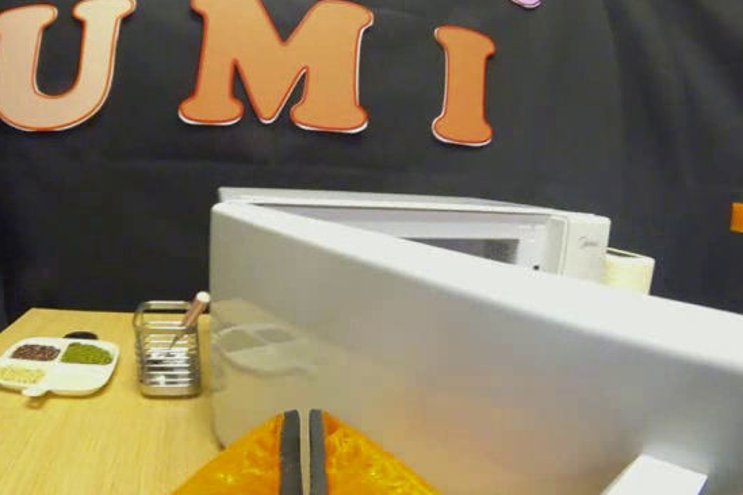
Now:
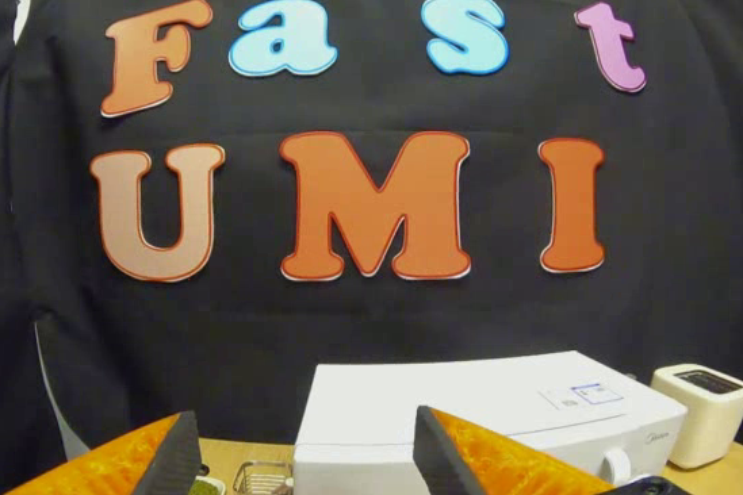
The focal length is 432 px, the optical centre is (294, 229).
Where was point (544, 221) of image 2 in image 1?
[437, 93]
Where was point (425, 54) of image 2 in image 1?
out of view
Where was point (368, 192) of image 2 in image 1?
[273, 45]
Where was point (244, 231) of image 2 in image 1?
[143, 78]
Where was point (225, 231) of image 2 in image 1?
[124, 77]
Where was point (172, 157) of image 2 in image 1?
[81, 8]
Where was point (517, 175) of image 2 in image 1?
[415, 50]
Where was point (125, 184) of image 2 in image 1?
[26, 36]
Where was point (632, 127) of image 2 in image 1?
[524, 34]
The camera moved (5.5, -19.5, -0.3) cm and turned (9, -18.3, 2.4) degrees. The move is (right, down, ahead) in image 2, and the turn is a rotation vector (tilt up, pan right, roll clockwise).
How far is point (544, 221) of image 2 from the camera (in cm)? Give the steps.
Same point in image 1: (437, 93)
Lens distortion: too large to triangulate
Depth ≈ 75.3 cm
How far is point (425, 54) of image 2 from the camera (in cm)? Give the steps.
Same point in image 1: out of view, so can't triangulate
Depth ≈ 81.9 cm
